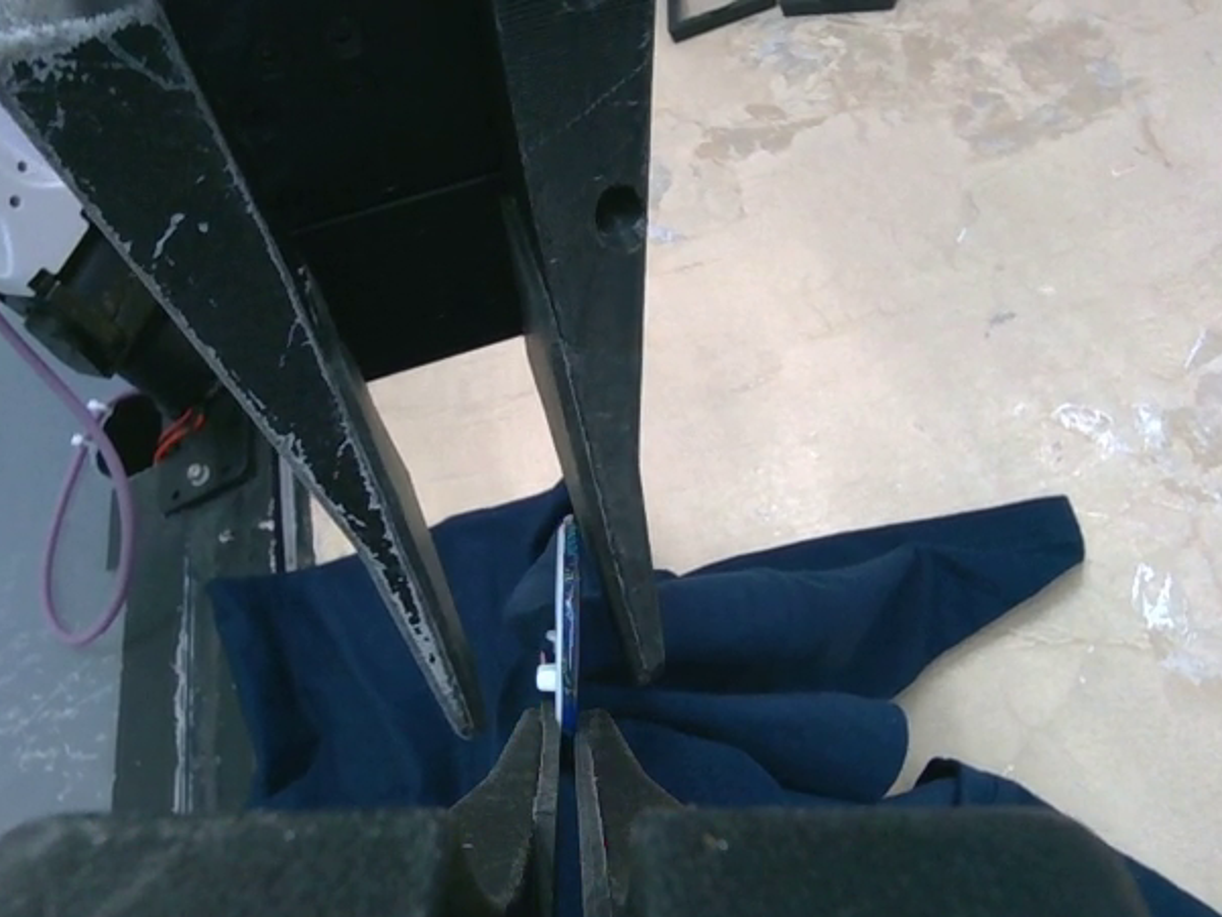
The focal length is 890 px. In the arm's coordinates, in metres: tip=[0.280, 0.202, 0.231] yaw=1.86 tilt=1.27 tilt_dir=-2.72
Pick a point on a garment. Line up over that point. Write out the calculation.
Garment: pixel (810, 625)
Going straight down, the gripper lands at: (809, 865)
Gap right in the image ≈ 0.015 m
Gap up in the image ≈ 0.085 m
Image right, in the arm's axes = (cos(yaw), sin(yaw)) = (cos(1.86), sin(1.86)) = (-0.285, 0.958)
Image up, in the arm's axes = (-sin(yaw), cos(yaw)) = (-0.958, -0.285)
Move = gap right · image right + gap up · image up = 0.015 · (-0.285, 0.958) + 0.085 · (-0.958, -0.285) = (-0.086, -0.010) m
Goal = tip + move = (0.280, 0.202) + (-0.086, -0.010) = (0.194, 0.192) m
Length of the move = √((-0.086)² + (-0.010)²) = 0.087 m
Lined up before moving (within 0.02 m)? 0.087 ≥ 0.02, so no
